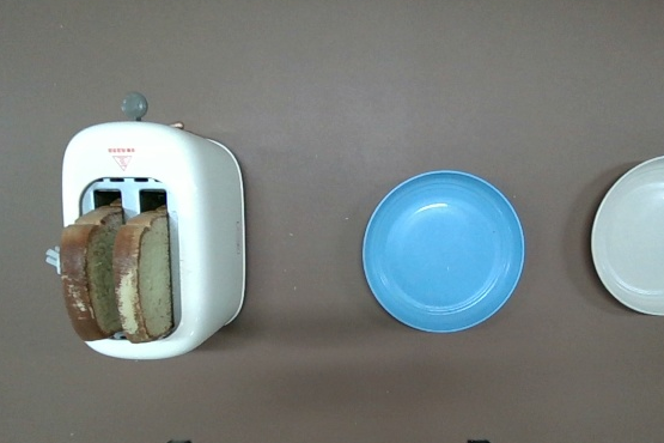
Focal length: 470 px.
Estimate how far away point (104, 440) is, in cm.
62.5
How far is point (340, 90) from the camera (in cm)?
56.3
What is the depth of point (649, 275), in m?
0.592
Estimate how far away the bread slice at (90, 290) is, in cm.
39.3
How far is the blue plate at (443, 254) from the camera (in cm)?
58.1
